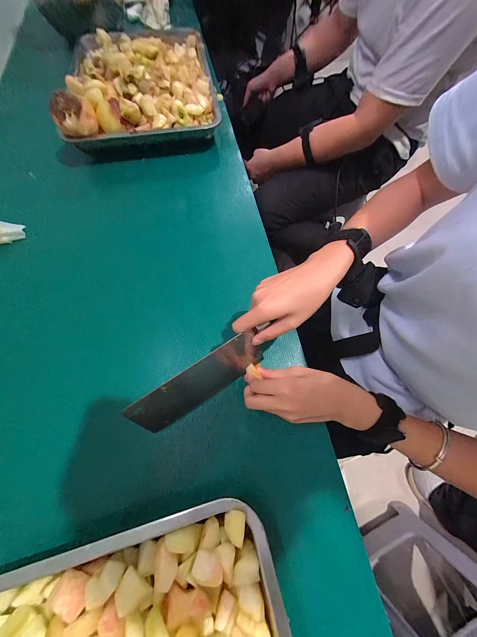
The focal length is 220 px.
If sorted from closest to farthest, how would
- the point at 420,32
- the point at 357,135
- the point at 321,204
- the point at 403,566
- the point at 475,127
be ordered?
the point at 475,127 < the point at 420,32 < the point at 357,135 < the point at 321,204 < the point at 403,566

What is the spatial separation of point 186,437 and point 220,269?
276 millimetres

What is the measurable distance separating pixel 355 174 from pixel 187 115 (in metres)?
0.485

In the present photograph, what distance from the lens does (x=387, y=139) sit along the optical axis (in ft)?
1.916

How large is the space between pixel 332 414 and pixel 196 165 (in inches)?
21.78

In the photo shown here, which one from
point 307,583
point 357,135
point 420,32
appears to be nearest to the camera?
point 307,583

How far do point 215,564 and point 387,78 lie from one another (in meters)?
0.858

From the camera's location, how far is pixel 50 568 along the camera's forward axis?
0.701 feet

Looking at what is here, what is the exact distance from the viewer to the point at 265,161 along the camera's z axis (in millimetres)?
673

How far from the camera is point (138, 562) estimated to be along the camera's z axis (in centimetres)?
23.1

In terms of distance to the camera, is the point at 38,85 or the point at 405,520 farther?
the point at 405,520

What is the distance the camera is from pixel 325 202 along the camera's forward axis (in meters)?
0.702

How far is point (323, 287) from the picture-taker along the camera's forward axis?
9.81 inches

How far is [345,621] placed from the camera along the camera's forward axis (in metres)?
0.243

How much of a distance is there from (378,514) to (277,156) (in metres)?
1.277

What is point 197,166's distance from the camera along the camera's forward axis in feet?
1.636

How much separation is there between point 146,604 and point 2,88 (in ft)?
3.519

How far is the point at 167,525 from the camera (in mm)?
228

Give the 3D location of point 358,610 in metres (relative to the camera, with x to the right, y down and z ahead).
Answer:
(0.133, 0.323, 0.246)

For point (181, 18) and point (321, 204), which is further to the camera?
point (181, 18)

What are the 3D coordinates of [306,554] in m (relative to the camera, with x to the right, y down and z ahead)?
(0.080, 0.278, 0.262)

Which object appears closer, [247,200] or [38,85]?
[247,200]

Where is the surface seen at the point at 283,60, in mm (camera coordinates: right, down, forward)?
(146, -838, 724)
